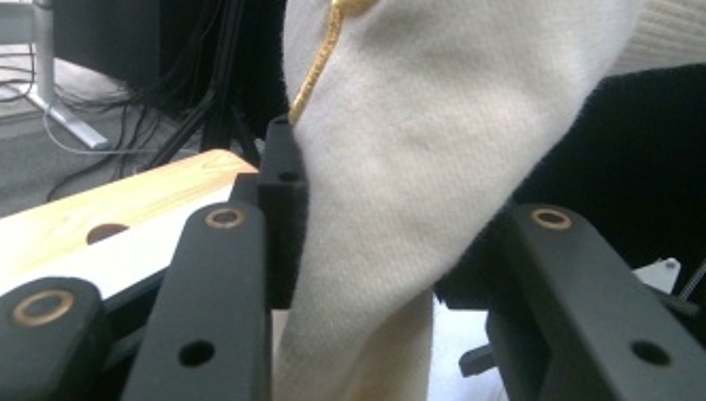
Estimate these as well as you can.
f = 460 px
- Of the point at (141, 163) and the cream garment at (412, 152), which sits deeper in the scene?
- The point at (141, 163).
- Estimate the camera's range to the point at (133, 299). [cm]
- About 7cm.
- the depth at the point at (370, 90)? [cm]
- About 8cm.
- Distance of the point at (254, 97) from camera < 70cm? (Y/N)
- N.
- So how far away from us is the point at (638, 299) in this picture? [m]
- About 0.07m.
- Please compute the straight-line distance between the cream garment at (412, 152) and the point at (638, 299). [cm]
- About 4cm.
